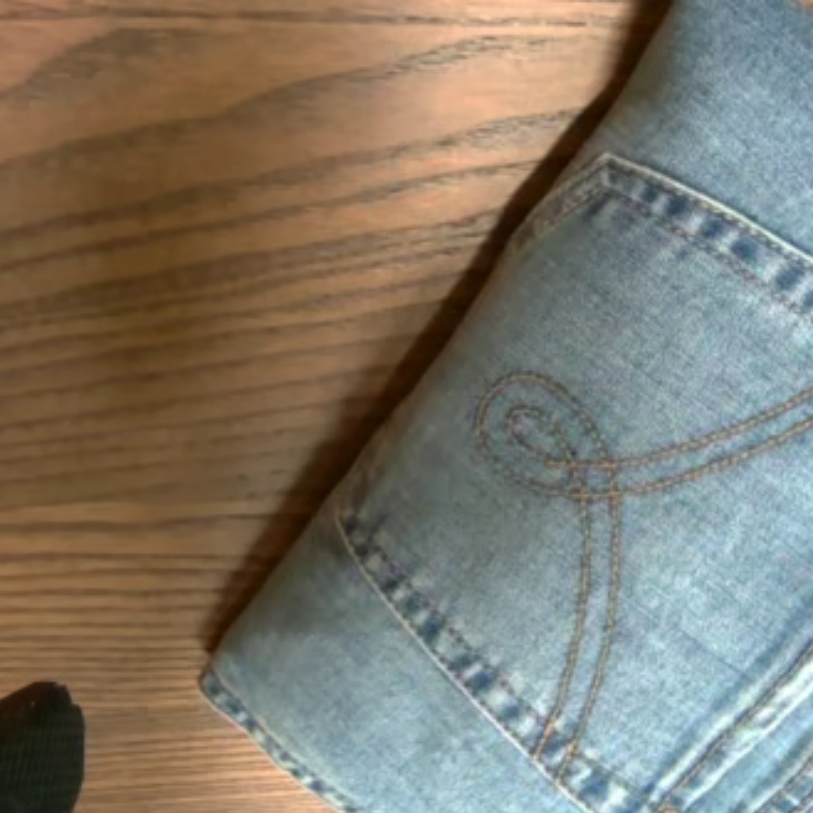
Prompt: Poking the pocket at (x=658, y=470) so it moves toward the image's vertical centre line: right or left side?
Response: right

Prompt: Which side of the gripper, left or right, faces toward the pocket in the camera image?
Response: right

